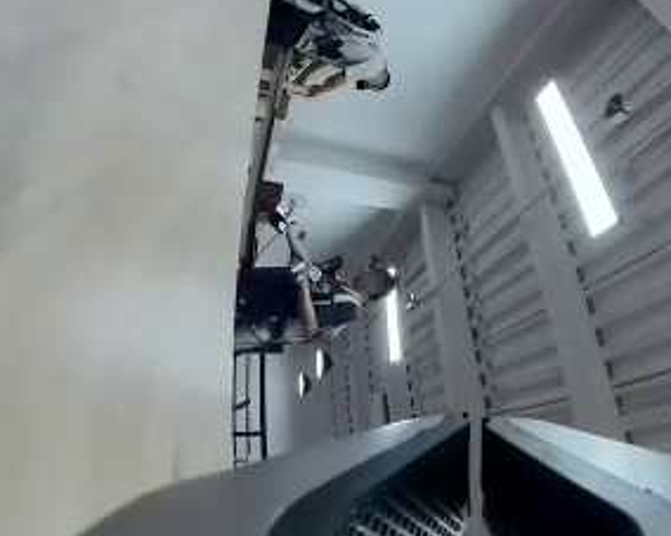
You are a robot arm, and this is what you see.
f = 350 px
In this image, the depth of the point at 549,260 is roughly 7.7 feet.
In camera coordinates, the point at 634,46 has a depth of 5.7 feet.
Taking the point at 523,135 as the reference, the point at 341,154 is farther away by 3.5 feet.
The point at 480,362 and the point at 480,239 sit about 4.5 feet from each other.
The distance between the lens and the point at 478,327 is 11.8 feet.
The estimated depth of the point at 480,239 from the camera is 12.0 feet.
